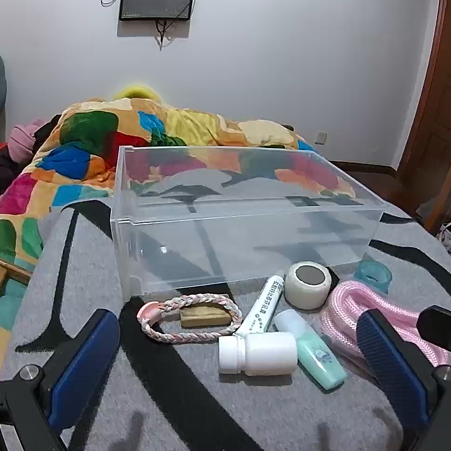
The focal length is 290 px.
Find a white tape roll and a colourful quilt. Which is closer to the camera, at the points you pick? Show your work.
White tape roll: at (306, 285), depth: about 22.0 cm
Colourful quilt: at (145, 135), depth: about 73.1 cm
Compare the depths: 22.0 < 73.1
Closer to the camera: white tape roll
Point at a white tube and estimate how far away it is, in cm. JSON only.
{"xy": [264, 305], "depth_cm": 21.5}
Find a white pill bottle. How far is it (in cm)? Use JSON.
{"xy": [257, 353], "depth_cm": 16.2}
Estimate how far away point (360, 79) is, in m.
1.781
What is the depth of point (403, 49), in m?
1.656
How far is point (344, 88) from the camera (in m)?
1.803
